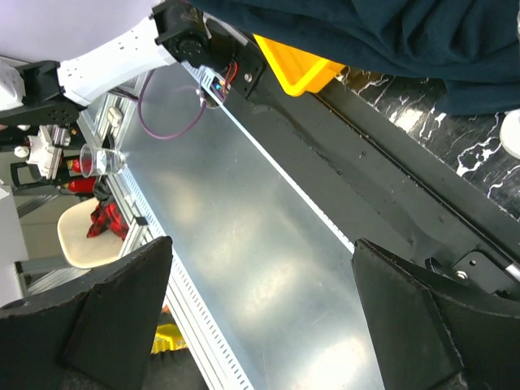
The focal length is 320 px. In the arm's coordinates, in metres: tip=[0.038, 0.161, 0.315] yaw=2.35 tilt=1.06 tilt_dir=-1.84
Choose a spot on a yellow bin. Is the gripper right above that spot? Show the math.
Yellow bin: at (313, 71)
Spot straight below the gripper: (434, 211)
Error right in the picture ~ -0.129 m
Error up in the picture ~ 0.184 m
Picture right, in the arm's axes = (cos(yaw), sin(yaw)) = (cos(2.35), sin(2.35)) = (-0.703, 0.711)
Picture up, in the arm's axes = (-sin(yaw), cos(yaw)) = (-0.711, -0.703)
Move = error right * picture right + error up * picture up = -0.129 * (-0.703, 0.711) + 0.184 * (-0.711, -0.703) = (-0.040, -0.221) m
Target = tip + move = (0.038, 0.161) + (-0.040, -0.221) = (-0.002, -0.060) m
Distance to move = sqrt((-0.040)**2 + (-0.221)**2) = 0.225 m
Lined up (within 0.02 m)? 0.225 >= 0.02, so no
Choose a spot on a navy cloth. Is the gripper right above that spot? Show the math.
Navy cloth: at (461, 42)
Spot straight below the gripper: (434, 211)
Error right in the picture ~ 0.050 m
Error up in the picture ~ 0.143 m
Picture right, in the arm's axes = (cos(yaw), sin(yaw)) = (cos(2.35), sin(2.35)) = (-0.703, 0.711)
Picture up, in the arm's axes = (-sin(yaw), cos(yaw)) = (-0.711, -0.703)
Move = error right * picture right + error up * picture up = 0.050 * (-0.703, 0.711) + 0.143 * (-0.711, -0.703) = (-0.137, -0.065) m
Target = tip + move = (0.038, 0.161) + (-0.137, -0.065) = (-0.099, 0.096) m
Distance to move = sqrt((-0.137)**2 + (-0.065)**2) = 0.152 m
Lined up (within 0.02 m)? 0.152 >= 0.02, so no
